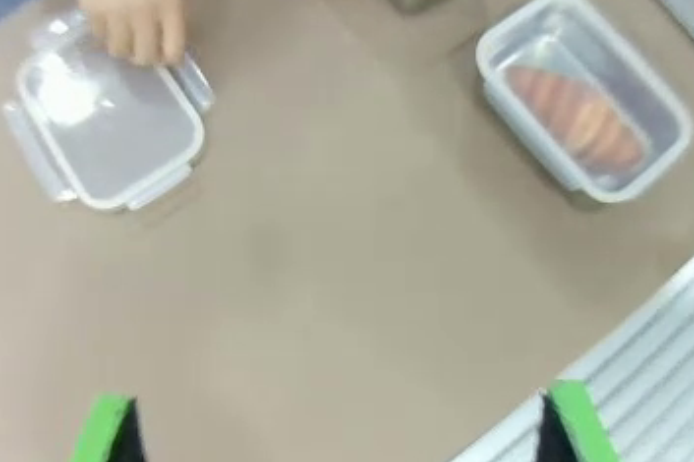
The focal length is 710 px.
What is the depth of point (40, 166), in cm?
61.8
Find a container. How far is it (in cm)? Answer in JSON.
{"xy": [647, 99], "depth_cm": 61.3}
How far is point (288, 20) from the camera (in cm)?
67.4
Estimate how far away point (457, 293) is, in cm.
60.0
